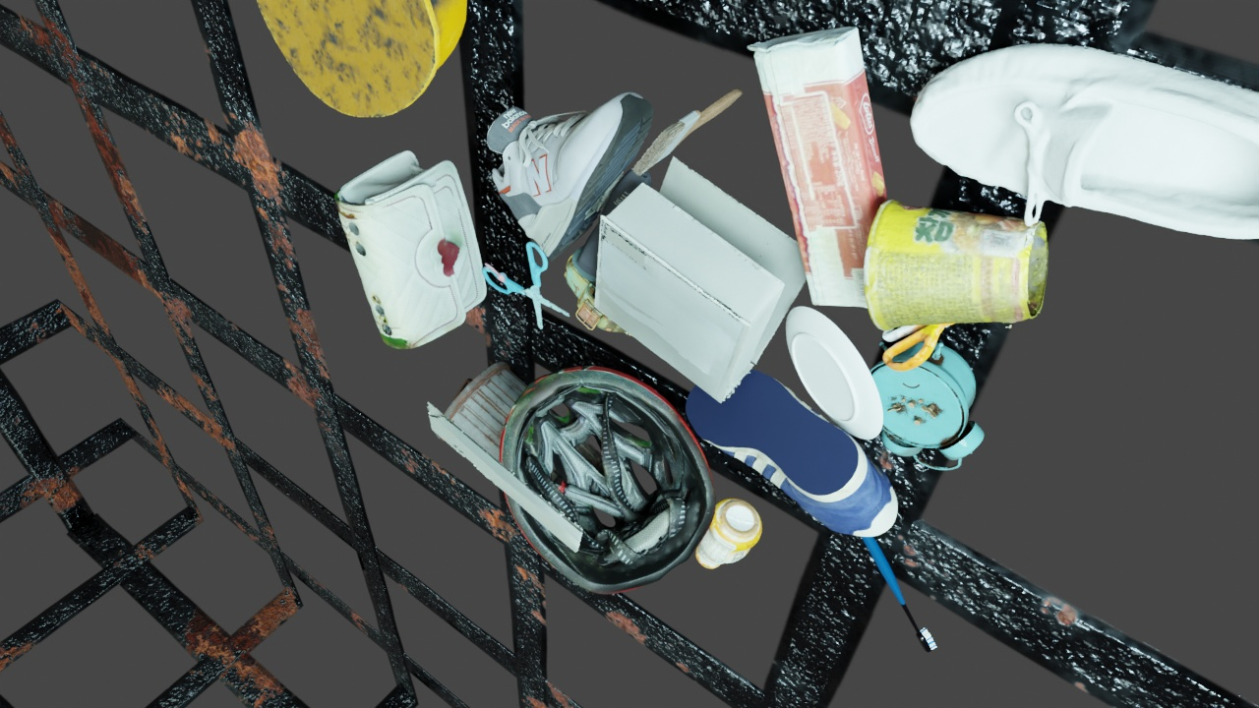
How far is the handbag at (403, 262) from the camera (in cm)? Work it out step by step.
Edge pixels: (387, 158), (447, 333)
Physical size across the line of sight ~ 21.7 cm
Size in the image = sqrt((447 - 387)**2 + (333 - 158)**2) = 185 px
Focal length ~ 900 px
Depth = focal length * physical size / size in the image = 900 * 21.7 / 185 = 105.6 cm
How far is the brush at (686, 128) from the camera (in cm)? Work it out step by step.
Edge pixels: (632, 172), (735, 89)
Physical size across the line of sight ~ 10.1 cm
Size in the image = sqrt((735 - 632)**2 + (172 - 89)**2) = 132 px
Depth = focal length * physical size / size in the image = 900 * 10.1 / 132 = 68.9 cm
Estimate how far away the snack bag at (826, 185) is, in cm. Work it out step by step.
Edge pixels: (803, 33), (854, 307)
Physical size across the line of sight ~ 21.8 cm
Size in the image = sqrt((854 - 803)**2 + (307 - 33)**2) = 279 px
Depth = focal length * physical size / size in the image = 900 * 21.8 / 279 = 70.3 cm
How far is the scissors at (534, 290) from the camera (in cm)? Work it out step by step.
Edge pixels: (529, 241), (563, 316)
Physical size across the line of sight ~ 9.7 cm
Size in the image = sqrt((563 - 529)**2 + (316 - 241)**2) = 82 px
Depth = focal length * physical size / size in the image = 900 * 9.7 / 82 = 106.5 cm
